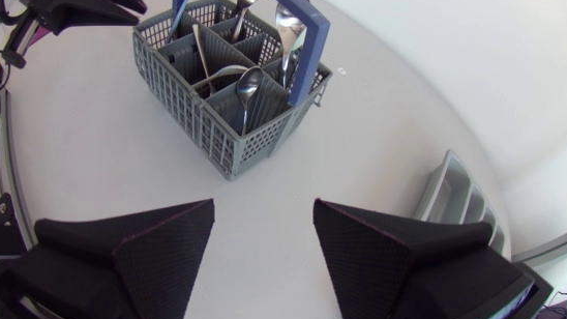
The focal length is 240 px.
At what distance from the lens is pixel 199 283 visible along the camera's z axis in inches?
9.09

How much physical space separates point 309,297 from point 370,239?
24.2 centimetres

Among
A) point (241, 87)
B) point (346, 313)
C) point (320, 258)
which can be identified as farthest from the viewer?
point (320, 258)

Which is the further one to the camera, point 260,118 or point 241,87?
point 260,118

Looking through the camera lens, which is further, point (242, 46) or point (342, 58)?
point (342, 58)

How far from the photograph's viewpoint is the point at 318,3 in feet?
1.948

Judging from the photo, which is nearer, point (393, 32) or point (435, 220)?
point (435, 220)

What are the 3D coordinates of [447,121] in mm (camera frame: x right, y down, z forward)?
(441, -91, 512)

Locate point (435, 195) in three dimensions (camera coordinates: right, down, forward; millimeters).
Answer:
(239, 60, 313)

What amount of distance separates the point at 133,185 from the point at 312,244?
24.1cm

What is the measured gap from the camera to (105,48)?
1.074 feet

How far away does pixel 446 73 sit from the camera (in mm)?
519

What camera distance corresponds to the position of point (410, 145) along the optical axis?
1.380 ft

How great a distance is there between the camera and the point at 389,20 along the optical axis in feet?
1.779

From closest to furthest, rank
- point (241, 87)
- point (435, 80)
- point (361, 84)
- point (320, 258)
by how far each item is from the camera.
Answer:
point (241, 87), point (320, 258), point (361, 84), point (435, 80)

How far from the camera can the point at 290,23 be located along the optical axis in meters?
0.237

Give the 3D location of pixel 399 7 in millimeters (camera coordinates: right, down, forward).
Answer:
(335, -411, 495)

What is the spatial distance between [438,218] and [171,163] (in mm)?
455

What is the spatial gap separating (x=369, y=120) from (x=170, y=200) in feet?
1.175

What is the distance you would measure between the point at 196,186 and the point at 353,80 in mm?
369

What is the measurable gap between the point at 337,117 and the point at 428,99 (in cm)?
33.2

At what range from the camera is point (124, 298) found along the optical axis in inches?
1.67

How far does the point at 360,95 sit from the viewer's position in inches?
17.32
